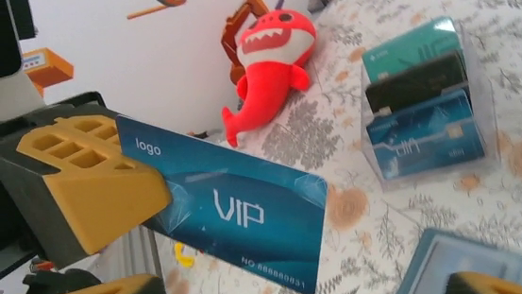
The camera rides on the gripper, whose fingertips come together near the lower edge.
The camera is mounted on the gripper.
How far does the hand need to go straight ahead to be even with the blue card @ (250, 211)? 0.039 metres.
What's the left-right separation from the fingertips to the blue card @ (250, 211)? 0.019 metres to the left.
